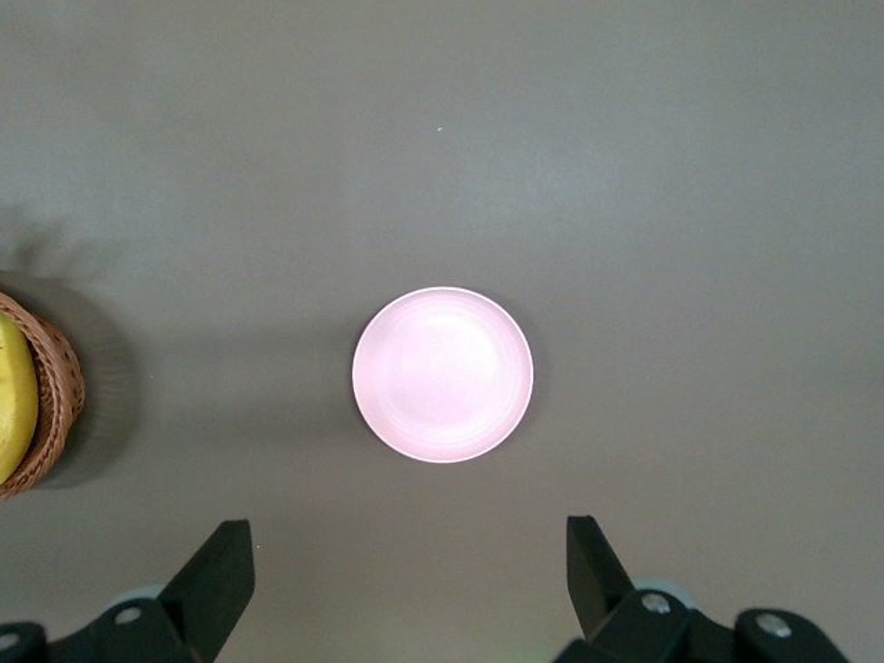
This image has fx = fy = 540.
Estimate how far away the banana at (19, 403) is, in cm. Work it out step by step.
Actual size ≈ 14.5 cm
Edges: (19, 329), (19, 464)
Size in the image = 464 - 329 = 135 px
Distance from the camera = focal length · actual size / size in the image = 540 · 14.5 / 135 = 58.0 cm
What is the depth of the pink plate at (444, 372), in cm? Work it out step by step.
Actual size ≈ 19.7 cm
Edges: (352, 375), (532, 375)
Size in the image = 532 - 352 = 180 px
Distance from the camera = focal length · actual size / size in the image = 540 · 19.7 / 180 = 59.1 cm
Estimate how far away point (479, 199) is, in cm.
58.0
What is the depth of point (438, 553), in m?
0.641
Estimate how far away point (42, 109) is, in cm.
57.0
